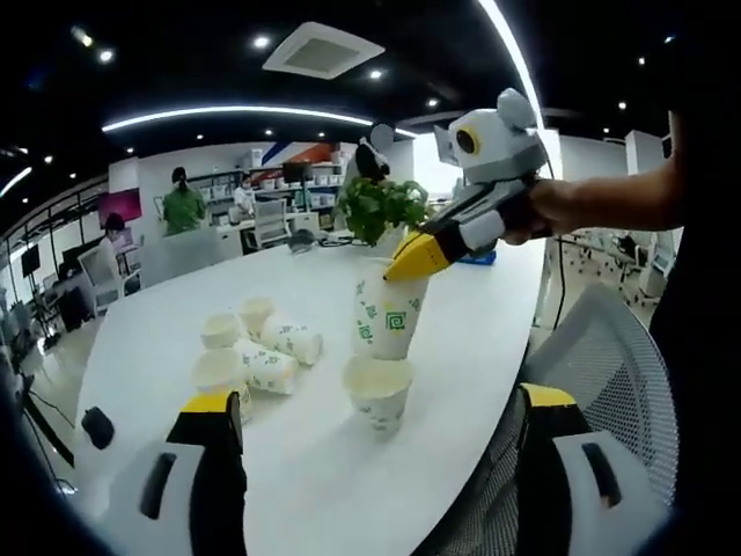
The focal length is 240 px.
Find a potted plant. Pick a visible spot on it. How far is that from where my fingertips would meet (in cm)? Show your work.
Where the fingertips would meet: at (371, 371), depth ≈ 12.4 cm
Potted plant: at (379, 209), depth ≈ 81.2 cm
Forward = object depth - fingertip depth = 81.2 - 12.4 = 68.8 cm
Right of the fingertips ≈ 1.3 cm
Down from the fingertips ≈ -28.3 cm
Straight-line distance = √(forward² + right² + down²) = √(68.8² + 1.3² + (-28.3)²) = 74.4 cm
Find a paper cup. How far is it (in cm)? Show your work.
Pixel: (387, 306)
Edges: (354, 302), (416, 317)
Span in the image = √((416 - 354)² + (317 - 302)²) = 64 px
Physical span ≈ 5.5 cm
Distance = focal length · physical span / span in the image = 240 · 5.5 / 64 = 20.6 cm
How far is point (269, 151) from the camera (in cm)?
506.5
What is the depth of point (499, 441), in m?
0.21
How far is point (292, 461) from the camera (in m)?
0.20
